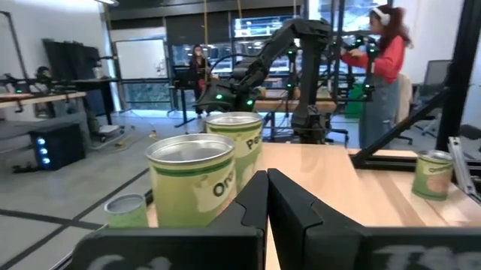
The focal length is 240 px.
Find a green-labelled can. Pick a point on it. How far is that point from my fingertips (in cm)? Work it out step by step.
Where the fingertips would meet: at (265, 180), depth ≈ 11.0 cm
Green-labelled can: at (433, 176), depth ≈ 53.6 cm
Ahead = object depth - fingertip depth = 53.6 - 11.0 = 42.6 cm
Right of the fingertips ≈ 41.4 cm
Down from the fingertips ≈ 6.8 cm
Distance = √(ahead² + right² + down²) = √(42.6² + 41.4² + 6.8²) = 59.8 cm
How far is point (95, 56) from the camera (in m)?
3.936
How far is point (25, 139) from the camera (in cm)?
289.3
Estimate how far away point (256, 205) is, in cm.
7.0
